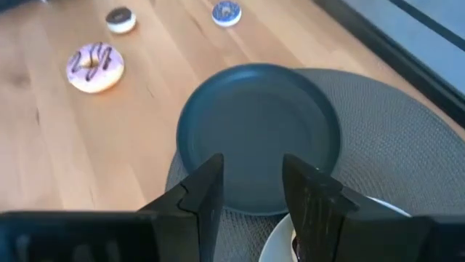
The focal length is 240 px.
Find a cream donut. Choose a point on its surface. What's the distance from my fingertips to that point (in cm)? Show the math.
Where the fingertips would meet: at (254, 171), depth ~ 10.9 cm
Cream donut: at (96, 64), depth ~ 35.0 cm
Ahead = object depth - fingertip depth = 35.0 - 10.9 = 24.1 cm
Right of the fingertips ~ -21.4 cm
Down from the fingertips ~ -11.9 cm
Total distance = sqrt(ahead**2 + right**2 + down**2) = sqrt(24.1**2 + (-21.4)**2 + (-11.9)**2) = 34.4 cm
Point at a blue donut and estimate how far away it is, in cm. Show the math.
Location: (221, 14)
Edge pixels: (212, 11), (240, 11)
Size in the image = 240 - 212 = 28 px
True size ~ 4.8 cm
Depth = focal length * true size / size in the image = 240 * 4.8 / 28 = 41.1 cm
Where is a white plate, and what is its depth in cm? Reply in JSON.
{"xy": [277, 251], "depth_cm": 23.9}
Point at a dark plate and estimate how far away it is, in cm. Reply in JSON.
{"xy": [259, 115], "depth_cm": 31.6}
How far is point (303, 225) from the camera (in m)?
0.08
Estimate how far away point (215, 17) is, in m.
0.40
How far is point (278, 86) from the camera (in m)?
0.32
